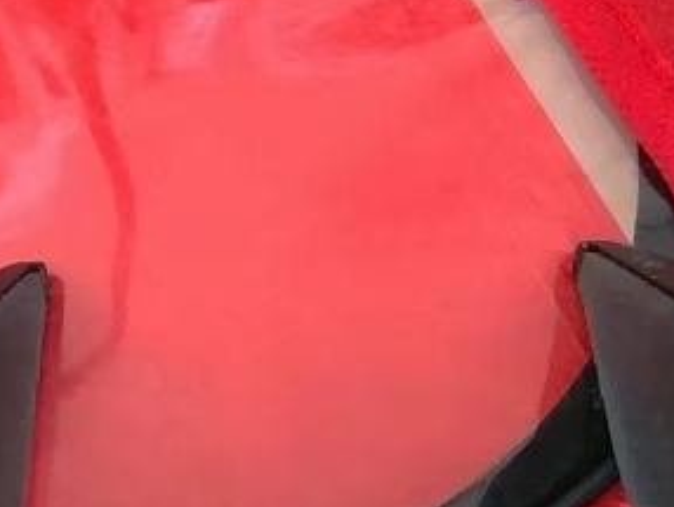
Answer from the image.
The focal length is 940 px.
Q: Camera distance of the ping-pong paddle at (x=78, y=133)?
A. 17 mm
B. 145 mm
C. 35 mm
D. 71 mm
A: B.
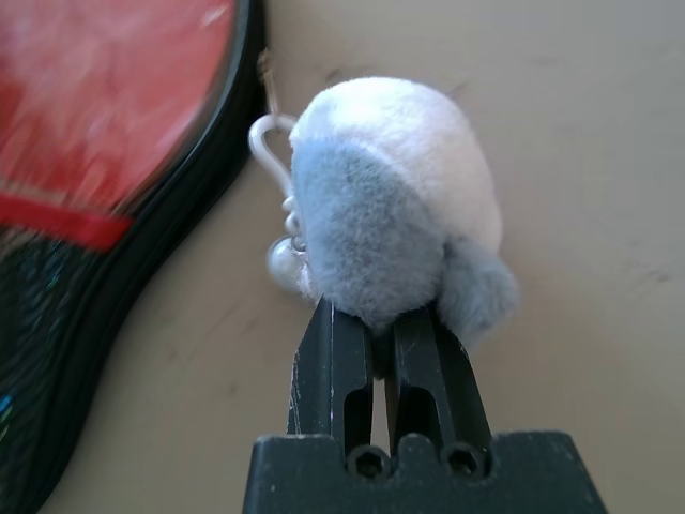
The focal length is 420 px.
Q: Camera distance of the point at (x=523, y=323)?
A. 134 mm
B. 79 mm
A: A.
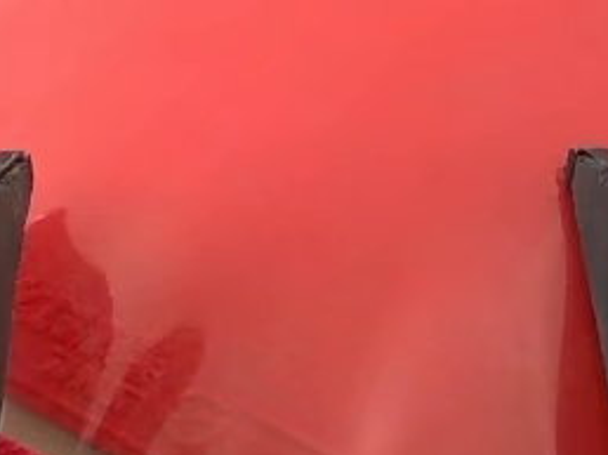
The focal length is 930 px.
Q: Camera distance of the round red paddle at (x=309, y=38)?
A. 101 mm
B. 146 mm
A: B.
